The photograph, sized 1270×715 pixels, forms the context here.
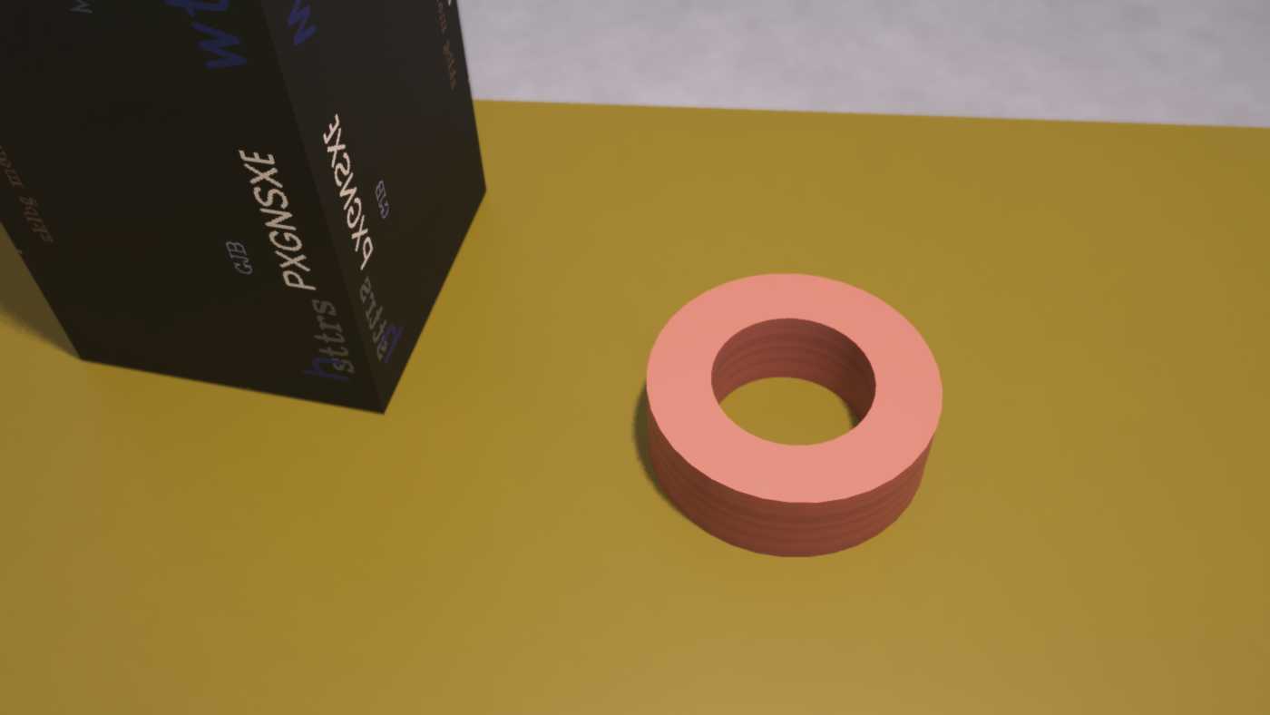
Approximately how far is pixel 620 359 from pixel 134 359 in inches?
4.15

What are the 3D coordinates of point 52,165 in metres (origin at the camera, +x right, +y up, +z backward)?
(-0.105, 0.035, -0.215)

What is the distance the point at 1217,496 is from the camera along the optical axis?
23.5cm

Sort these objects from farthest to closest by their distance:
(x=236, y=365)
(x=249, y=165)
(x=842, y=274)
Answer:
(x=842, y=274)
(x=236, y=365)
(x=249, y=165)

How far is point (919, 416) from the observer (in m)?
0.23

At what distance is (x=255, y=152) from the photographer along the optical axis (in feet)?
0.66

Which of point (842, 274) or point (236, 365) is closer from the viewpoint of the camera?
point (236, 365)

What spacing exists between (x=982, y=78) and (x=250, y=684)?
1.33 meters

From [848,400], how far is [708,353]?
0.114 feet

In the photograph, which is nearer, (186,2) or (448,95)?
(186,2)

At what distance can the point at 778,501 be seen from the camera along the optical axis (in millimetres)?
214

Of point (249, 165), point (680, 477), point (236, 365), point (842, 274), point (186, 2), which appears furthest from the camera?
point (842, 274)

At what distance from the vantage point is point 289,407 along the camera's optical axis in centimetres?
25.5

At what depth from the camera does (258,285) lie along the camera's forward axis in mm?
228

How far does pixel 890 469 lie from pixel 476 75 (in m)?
1.28

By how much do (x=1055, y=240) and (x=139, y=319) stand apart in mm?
206

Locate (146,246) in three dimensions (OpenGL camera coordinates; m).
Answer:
(-0.093, 0.021, -0.227)

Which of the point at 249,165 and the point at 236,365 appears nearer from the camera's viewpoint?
the point at 249,165

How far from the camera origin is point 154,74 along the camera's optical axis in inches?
7.57

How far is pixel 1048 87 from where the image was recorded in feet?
4.54

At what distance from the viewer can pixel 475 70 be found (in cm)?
143.0

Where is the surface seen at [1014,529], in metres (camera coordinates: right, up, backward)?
(0.074, -0.033, -0.231)

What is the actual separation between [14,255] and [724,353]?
6.87 inches
